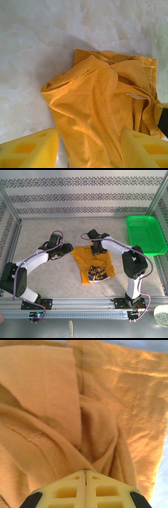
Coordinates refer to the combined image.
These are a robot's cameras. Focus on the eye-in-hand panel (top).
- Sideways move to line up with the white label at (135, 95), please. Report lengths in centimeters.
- 7.9 cm to the right, roughly.
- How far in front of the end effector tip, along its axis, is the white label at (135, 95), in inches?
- 5.3 in from the fingertips.
